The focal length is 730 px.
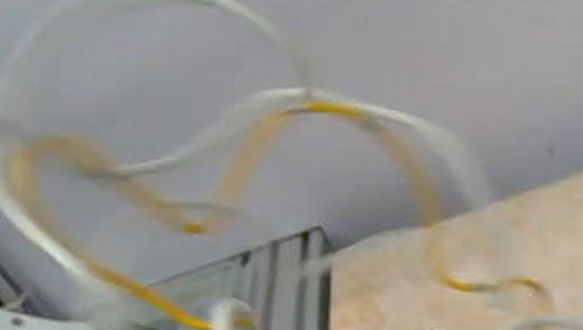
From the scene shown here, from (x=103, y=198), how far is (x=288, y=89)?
19.4cm

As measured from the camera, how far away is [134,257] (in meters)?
0.678

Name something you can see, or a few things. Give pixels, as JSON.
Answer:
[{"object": "yellow-orange cable", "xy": [163, 201]}]

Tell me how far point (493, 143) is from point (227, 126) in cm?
22.0

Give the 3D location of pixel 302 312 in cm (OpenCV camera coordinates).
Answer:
(0.9, 11.5, 55.9)

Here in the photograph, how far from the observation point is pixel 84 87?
1.968 feet

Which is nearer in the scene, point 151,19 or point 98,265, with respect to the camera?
point 151,19

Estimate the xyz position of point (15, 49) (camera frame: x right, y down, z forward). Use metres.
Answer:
(-0.208, -0.086, 0.588)

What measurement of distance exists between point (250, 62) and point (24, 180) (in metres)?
0.224

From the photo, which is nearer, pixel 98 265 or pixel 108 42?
pixel 108 42

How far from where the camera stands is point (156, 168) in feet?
2.062

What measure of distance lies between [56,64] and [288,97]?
18.0 centimetres

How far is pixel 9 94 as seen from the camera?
606 mm

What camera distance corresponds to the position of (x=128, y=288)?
0.679 meters

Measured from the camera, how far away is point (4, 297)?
685mm

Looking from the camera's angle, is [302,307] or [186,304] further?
[186,304]

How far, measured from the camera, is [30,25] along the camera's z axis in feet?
1.899

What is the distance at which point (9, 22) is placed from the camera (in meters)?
0.577
